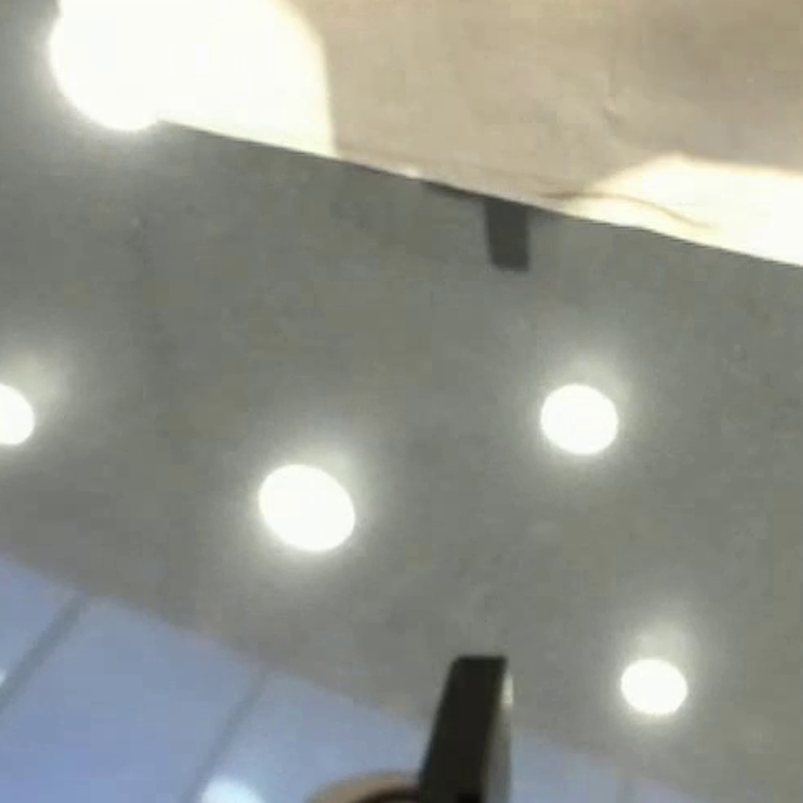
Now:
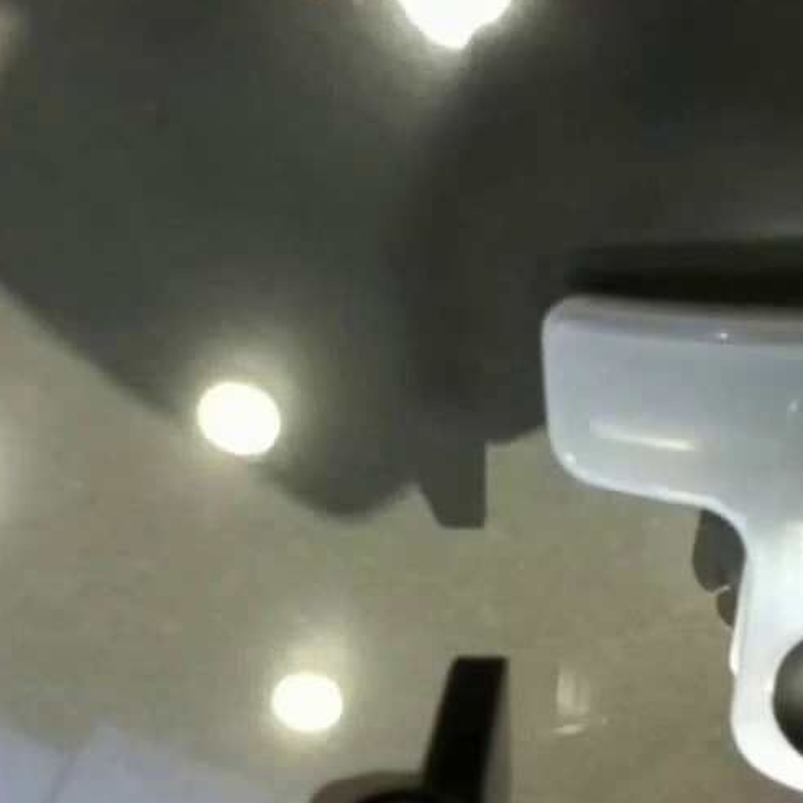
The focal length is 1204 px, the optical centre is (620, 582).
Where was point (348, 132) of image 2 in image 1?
out of view
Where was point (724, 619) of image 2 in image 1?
out of view
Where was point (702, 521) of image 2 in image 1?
out of view
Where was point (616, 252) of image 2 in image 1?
out of view
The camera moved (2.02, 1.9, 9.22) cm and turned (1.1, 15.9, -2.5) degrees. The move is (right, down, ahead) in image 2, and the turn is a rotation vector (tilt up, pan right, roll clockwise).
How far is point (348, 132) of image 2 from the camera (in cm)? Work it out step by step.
Match in image 1: out of view, so can't triangulate
Depth ≈ 16.7 cm
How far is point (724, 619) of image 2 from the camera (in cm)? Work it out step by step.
Match in image 1: out of view, so can't triangulate
Depth ≈ 21.5 cm
